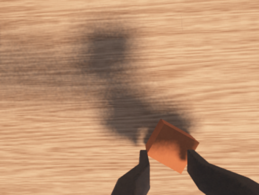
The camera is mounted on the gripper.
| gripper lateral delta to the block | right 0.7 cm |
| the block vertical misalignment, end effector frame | up 0.8 cm |
